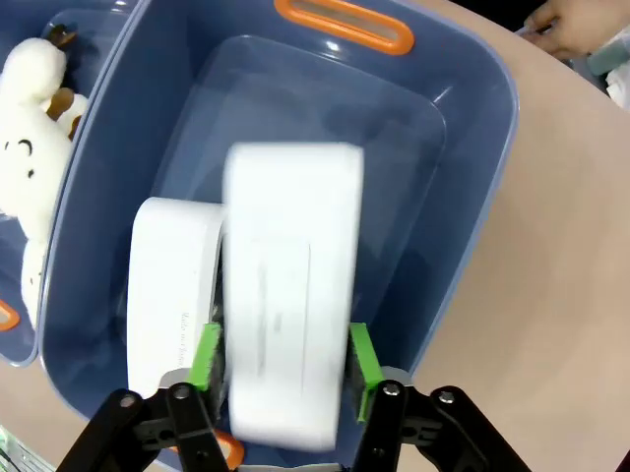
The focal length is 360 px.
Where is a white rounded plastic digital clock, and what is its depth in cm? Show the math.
Pixel: (290, 325)
Opposite edges: (224, 289), (352, 299)
Span in pixels = sqrt((352 - 224)^2 + (299 - 289)^2) = 128 px
Physical span: about 5.8 cm
Distance = focal length * physical span / span in pixels = 360 * 5.8 / 128 = 16.3 cm
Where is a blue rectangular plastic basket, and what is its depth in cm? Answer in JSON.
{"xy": [472, 188], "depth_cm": 15.5}
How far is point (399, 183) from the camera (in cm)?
22.6
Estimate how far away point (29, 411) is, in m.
0.281
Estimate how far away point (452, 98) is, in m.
0.198
